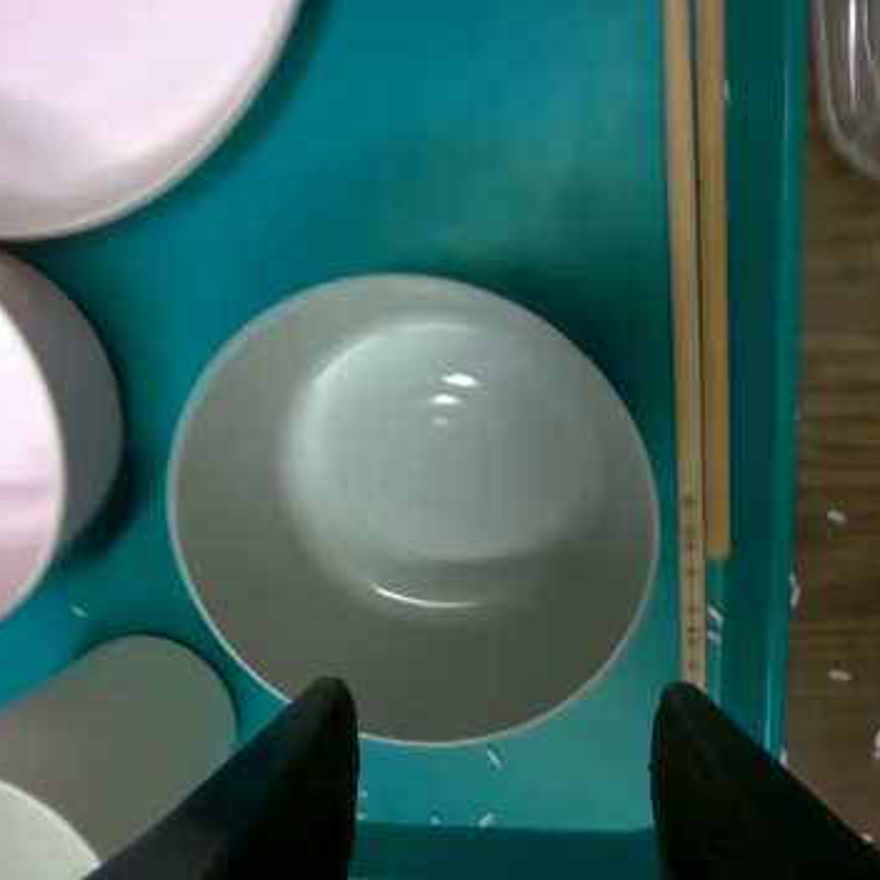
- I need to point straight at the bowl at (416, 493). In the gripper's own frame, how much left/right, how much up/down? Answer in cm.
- The gripper should go 2.6 centimeters left and 4.7 centimeters down.
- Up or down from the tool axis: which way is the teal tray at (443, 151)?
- The gripper should go up.
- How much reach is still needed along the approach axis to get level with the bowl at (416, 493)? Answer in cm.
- Approx. 13.8 centimeters.
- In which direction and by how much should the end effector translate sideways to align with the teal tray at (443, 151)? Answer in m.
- From here, 0.016 meters left.
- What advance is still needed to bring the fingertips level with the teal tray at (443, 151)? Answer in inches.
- Around 6.2 inches forward.
